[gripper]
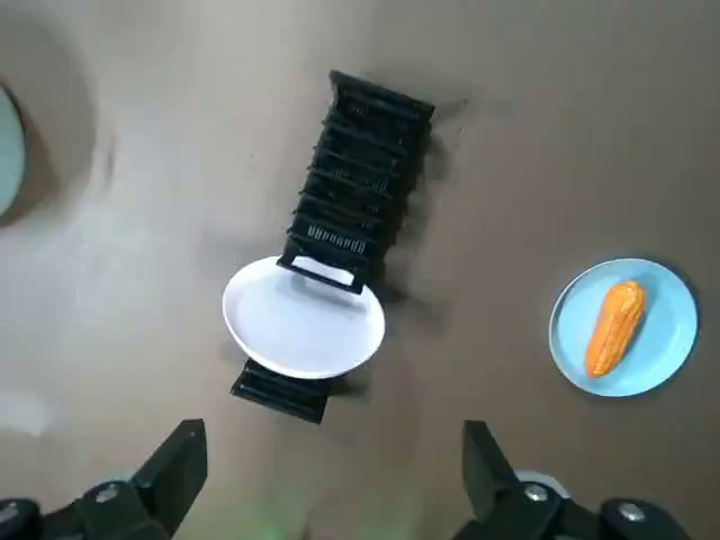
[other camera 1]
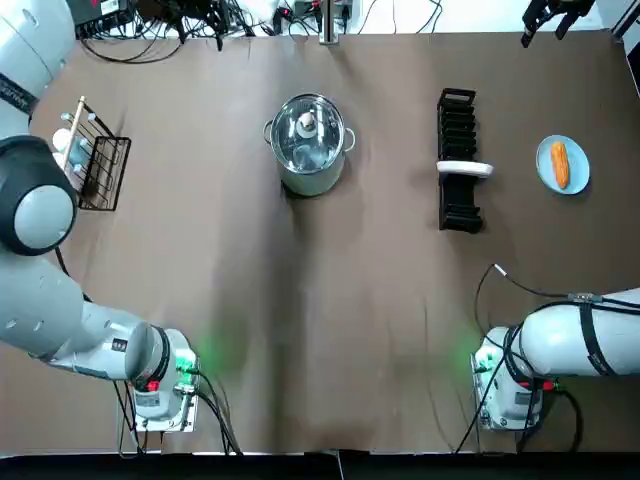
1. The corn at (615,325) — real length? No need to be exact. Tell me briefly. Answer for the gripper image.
13 cm end to end.
